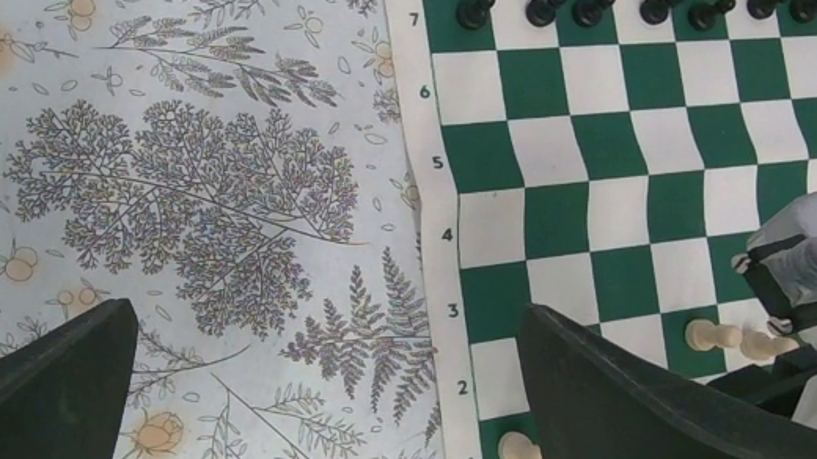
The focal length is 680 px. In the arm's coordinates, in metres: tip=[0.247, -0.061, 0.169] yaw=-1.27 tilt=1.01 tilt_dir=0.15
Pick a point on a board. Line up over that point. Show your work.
Board: pixel (621, 139)
Going straight down, the gripper lands at: (249, 316)
Error right in the image ≈ 0.196 m
Error up in the image ≈ 0.094 m
Image right, in the arm's axes = (cos(yaw), sin(yaw)) = (cos(-1.27), sin(-1.27)) = (0.296, -0.955)
Image up, in the arm's axes = (-sin(yaw), cos(yaw)) = (0.955, 0.296)
Move = error right · image right + error up · image up = 0.196 · (0.296, -0.955) + 0.094 · (0.955, 0.296) = (0.148, -0.159) m
Goal = tip + move = (0.247, -0.061) + (0.148, -0.159) = (0.395, -0.220) m
Distance to move = √(0.148² + (-0.159)²) = 0.217 m
Lined up to begin with (within 0.02 m)? 0.217 ≥ 0.02, so no
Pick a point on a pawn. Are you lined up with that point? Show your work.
Pawn: pixel (704, 335)
Going straight down, the gripper lands at: (249, 316)
Error right in the image ≈ 0.236 m
Error up in the image ≈ -0.010 m
Image right, in the arm's axes = (cos(yaw), sin(yaw)) = (cos(-1.27), sin(-1.27)) = (0.296, -0.955)
Image up, in the arm's axes = (-sin(yaw), cos(yaw)) = (0.955, 0.296)
Move = error right · image right + error up · image up = 0.236 · (0.296, -0.955) + (-0.010) · (0.955, 0.296) = (0.060, -0.228) m
Goal = tip + move = (0.247, -0.061) + (0.060, -0.228) = (0.307, -0.289) m
Distance to move = √(0.060² + (-0.228)²) = 0.236 m
Lined up (within 0.02 m)? 0.236 ≥ 0.02, so no
